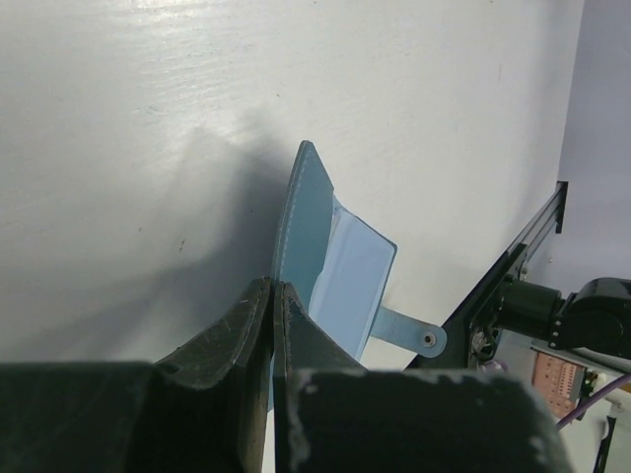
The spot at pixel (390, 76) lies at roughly 25.3 centimetres from the camera.
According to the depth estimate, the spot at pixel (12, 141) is 11.2 centimetres from the camera.
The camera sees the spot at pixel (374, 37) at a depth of 23.2 centimetres.
